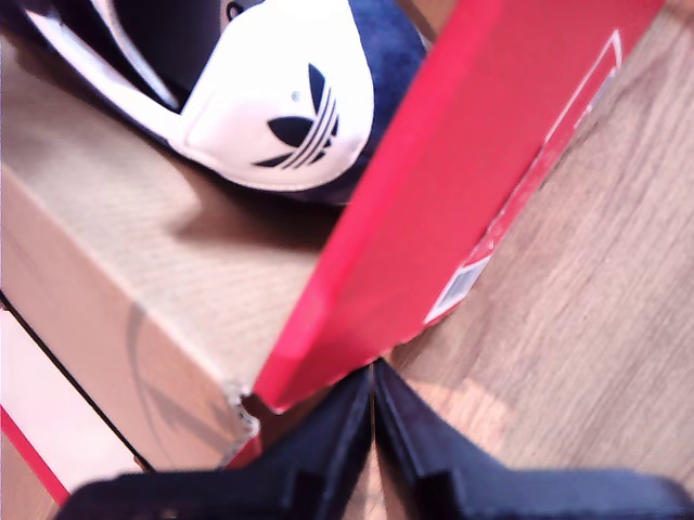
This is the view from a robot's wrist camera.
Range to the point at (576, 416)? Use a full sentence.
Along the camera's viewing axis, the point at (576, 416) is 16.8 centimeters out.
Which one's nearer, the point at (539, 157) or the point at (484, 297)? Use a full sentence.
Looking at the point at (539, 157) and the point at (484, 297), the camera sits closer to the point at (539, 157).
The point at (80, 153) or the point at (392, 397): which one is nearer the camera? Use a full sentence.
Of the point at (80, 153) and the point at (392, 397), the shallower in depth is the point at (392, 397).
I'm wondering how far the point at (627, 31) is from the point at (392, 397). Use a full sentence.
The 3D distance between the point at (392, 397) and the point at (627, 31) comes to 10.8 centimeters.
